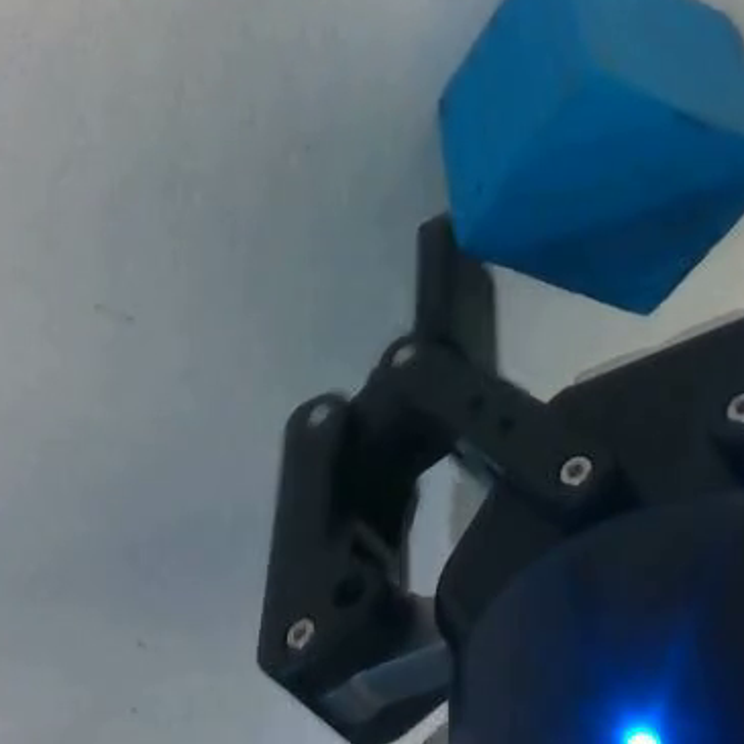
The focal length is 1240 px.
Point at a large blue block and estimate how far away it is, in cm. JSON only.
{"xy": [612, 135], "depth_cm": 23.1}
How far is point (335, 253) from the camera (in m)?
0.313
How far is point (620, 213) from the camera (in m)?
0.246
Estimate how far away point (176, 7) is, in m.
0.258
